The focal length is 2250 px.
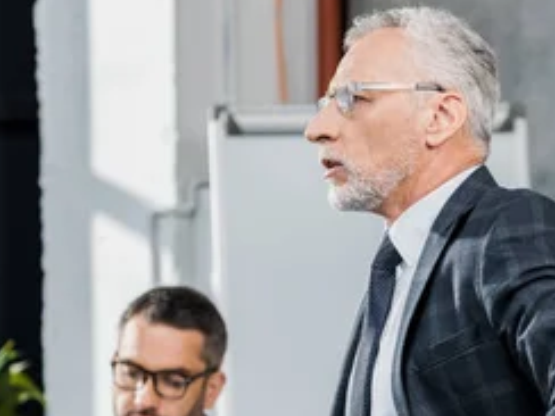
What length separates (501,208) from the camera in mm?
2563

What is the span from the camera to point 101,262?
5.72 m

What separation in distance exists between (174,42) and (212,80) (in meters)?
0.17

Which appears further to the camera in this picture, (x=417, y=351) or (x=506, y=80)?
(x=506, y=80)

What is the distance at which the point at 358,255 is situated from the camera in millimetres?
5065

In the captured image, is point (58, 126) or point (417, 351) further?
point (58, 126)

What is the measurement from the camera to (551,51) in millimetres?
5577

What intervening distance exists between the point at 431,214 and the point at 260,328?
2.43 meters

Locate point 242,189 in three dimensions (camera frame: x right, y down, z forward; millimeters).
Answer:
(-80, -41, 5086)

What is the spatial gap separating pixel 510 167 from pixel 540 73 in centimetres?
64

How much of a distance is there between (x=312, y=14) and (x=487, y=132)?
10.5 ft

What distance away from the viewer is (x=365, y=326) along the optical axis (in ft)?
8.95

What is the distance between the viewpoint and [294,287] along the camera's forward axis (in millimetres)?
5083

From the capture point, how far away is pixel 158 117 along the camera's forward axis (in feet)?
18.4

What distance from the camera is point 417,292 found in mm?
2584

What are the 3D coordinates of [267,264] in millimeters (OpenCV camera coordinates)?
(-23, 128, 5081)

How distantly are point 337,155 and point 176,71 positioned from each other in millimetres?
2904

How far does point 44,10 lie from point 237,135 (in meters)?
0.96

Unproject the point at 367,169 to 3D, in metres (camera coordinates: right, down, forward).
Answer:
(0.11, -0.05, 2.69)

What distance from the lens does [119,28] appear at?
18.6ft

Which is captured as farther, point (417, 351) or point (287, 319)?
point (287, 319)
